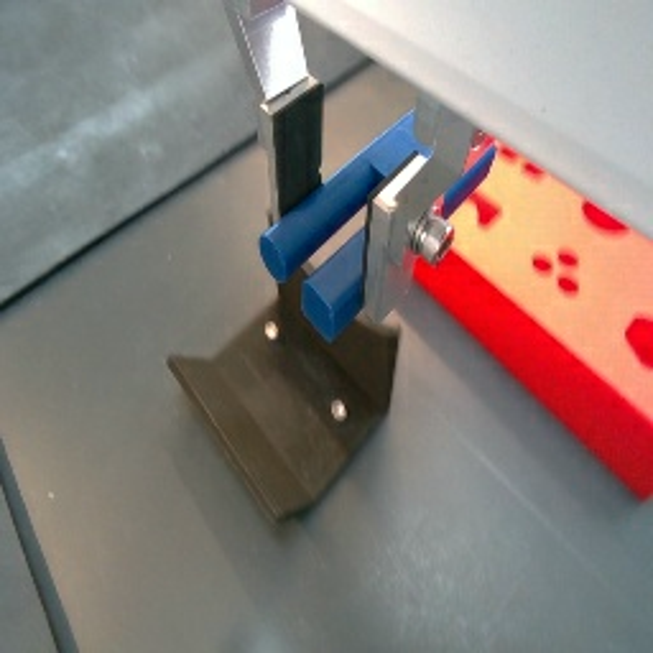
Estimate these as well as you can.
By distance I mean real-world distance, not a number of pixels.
[request] What distance separates point (110, 105) from point (39, 26)?
[reply] They're about 3.0 inches apart.
[request] Ranking point (549, 350) and point (26, 368) by distance from the camera, which comes out farther?
[reply] It would be point (26, 368).
[request] Give me the range from the camera to point (39, 26).
[reply] I'd estimate 14.6 inches.
[request] Point (110, 105) or point (417, 424): which one is nearer the camera?
[reply] Point (417, 424), I think.
[request] Compute the norm of the vector from point (549, 350) to point (269, 470).
[reply] 7.7 inches
[request] What distance separates point (269, 470) from the camera?
[reply] The camera is 9.9 inches from point (269, 470).
[request] Along the viewing direction, how far away is point (246, 455)?
[reply] 9.8 inches, roughly.
